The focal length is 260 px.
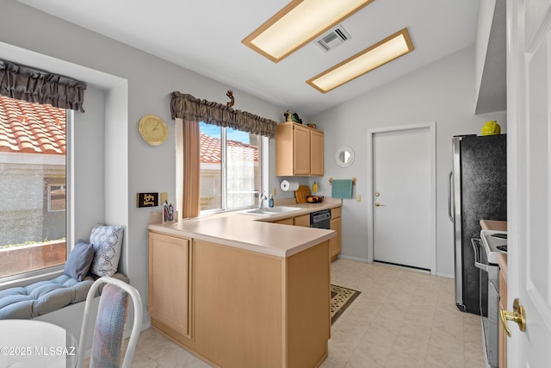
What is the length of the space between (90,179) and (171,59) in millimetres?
1336

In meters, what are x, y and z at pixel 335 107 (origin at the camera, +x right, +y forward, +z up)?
(0.98, 4.28, 1.26)

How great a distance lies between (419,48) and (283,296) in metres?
3.24

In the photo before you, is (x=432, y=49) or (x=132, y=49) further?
(x=432, y=49)

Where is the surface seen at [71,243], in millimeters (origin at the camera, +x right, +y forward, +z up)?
(-1791, 2283, -520)

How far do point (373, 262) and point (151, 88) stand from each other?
12.2 feet

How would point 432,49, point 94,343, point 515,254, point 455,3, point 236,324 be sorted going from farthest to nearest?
point 432,49
point 455,3
point 236,324
point 94,343
point 515,254

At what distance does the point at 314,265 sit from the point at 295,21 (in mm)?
2092

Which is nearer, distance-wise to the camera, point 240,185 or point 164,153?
point 164,153

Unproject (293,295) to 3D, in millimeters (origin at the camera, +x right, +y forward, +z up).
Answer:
(102, 1501, -640)

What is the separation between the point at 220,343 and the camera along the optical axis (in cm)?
175

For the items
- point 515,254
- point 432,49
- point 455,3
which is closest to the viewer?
point 515,254

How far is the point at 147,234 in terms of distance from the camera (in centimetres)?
235

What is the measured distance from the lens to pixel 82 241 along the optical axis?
228cm

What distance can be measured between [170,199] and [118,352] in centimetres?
171

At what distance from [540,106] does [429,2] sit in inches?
96.4

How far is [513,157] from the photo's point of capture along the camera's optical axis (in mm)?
739

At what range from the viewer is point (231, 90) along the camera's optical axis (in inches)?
123

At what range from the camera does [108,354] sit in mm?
948

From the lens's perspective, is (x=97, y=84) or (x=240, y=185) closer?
(x=97, y=84)

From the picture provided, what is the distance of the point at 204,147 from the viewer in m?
3.01

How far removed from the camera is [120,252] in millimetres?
2227

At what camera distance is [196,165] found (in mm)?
2750
